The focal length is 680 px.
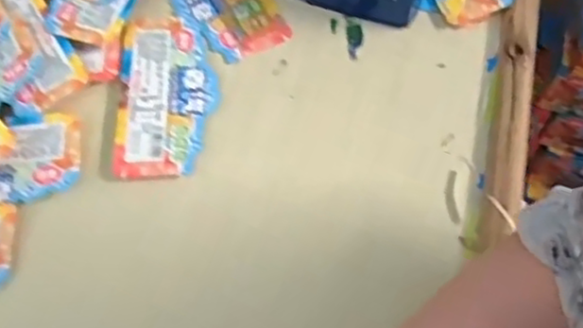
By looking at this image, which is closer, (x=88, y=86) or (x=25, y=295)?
(x=25, y=295)

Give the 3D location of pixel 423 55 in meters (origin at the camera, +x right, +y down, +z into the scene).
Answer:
(0.112, -0.092, 0.568)

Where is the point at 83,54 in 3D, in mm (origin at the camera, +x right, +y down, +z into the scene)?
(-173, -91, 565)

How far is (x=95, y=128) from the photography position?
0.539 metres

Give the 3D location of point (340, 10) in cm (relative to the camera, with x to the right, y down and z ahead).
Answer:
(4.3, -13.3, 58.4)

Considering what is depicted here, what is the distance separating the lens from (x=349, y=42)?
575mm

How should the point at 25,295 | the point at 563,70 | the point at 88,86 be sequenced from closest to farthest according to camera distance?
the point at 25,295 < the point at 88,86 < the point at 563,70

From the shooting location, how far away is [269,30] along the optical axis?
57.8 centimetres

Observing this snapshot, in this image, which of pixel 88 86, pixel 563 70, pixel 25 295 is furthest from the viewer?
pixel 563 70

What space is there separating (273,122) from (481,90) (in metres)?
0.172

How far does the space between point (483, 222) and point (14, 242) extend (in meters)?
0.346

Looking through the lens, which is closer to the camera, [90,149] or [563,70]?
[90,149]

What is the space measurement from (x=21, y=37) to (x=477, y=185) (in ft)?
1.256

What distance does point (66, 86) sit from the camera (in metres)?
0.545

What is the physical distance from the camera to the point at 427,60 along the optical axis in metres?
0.566

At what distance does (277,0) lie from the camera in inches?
23.29

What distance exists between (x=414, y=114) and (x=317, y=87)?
0.273 feet

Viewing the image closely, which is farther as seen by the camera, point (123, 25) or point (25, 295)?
point (123, 25)

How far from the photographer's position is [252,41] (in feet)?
1.891

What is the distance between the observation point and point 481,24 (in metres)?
0.567

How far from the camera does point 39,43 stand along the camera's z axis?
552 mm

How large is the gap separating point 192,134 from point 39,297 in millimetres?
163

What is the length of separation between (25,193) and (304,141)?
0.217 meters
